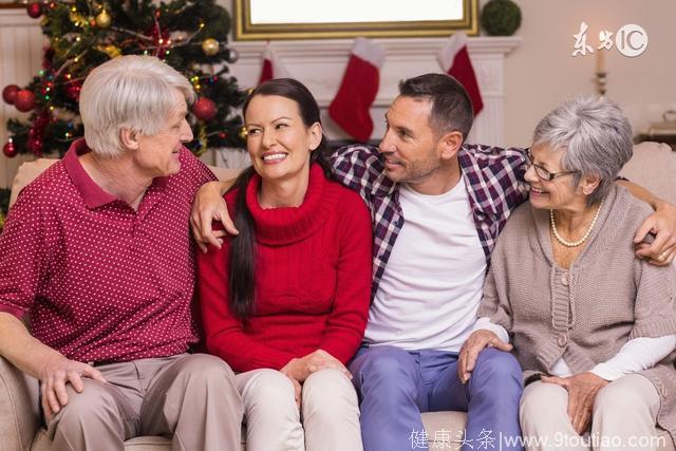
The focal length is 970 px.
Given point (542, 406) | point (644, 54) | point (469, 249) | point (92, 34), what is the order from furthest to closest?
1. point (644, 54)
2. point (92, 34)
3. point (469, 249)
4. point (542, 406)

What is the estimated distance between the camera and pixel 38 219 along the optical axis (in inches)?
83.3

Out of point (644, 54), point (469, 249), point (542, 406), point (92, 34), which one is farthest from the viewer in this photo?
point (644, 54)

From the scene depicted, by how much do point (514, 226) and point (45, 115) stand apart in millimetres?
2280

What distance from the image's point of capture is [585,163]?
2213 millimetres

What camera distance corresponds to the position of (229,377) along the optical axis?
201 centimetres

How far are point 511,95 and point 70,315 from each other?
3.31 m

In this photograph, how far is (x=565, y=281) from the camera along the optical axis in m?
2.26

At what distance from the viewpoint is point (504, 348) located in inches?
88.7

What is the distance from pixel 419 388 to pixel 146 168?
82 centimetres

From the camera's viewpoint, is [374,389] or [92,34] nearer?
[374,389]

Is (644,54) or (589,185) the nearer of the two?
(589,185)

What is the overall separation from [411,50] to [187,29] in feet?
4.27

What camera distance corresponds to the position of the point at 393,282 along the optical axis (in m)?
2.41

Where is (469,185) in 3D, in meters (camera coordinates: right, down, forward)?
(0.33, -0.10, 2.42)

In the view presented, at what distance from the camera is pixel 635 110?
4.97 m

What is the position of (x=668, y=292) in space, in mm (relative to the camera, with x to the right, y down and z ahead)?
(747, 151, 2197)

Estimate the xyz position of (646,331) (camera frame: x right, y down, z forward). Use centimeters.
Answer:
(69, 24, 216)

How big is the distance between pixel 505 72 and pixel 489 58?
0.45ft

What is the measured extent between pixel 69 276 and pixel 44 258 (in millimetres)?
66

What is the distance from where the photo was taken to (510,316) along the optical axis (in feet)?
7.78

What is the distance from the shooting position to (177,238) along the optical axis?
2.30 meters

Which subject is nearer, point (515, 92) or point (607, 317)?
point (607, 317)
